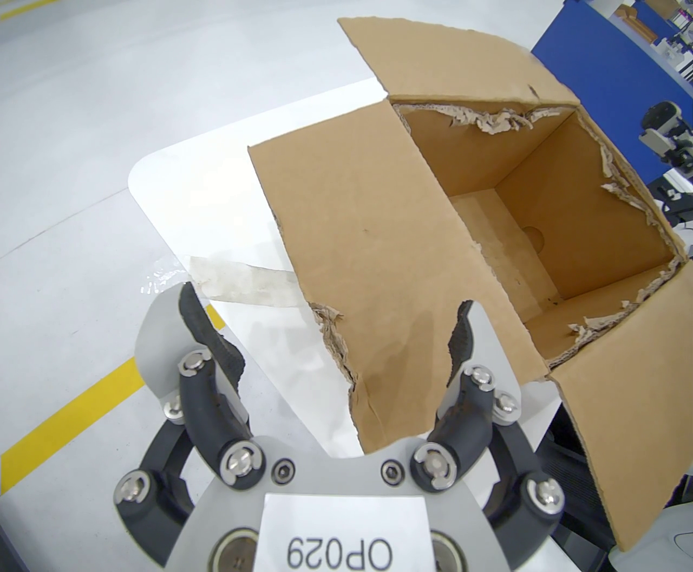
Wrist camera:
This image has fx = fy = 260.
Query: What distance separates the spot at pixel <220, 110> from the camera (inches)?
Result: 47 inches
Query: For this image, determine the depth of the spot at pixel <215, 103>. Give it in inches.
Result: 48 inches
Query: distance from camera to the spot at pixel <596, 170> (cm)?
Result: 30 centimetres
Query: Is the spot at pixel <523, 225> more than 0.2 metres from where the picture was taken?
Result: Yes
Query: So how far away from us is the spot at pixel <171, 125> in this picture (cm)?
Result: 111 centimetres
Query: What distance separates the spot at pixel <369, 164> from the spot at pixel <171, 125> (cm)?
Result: 137 centimetres
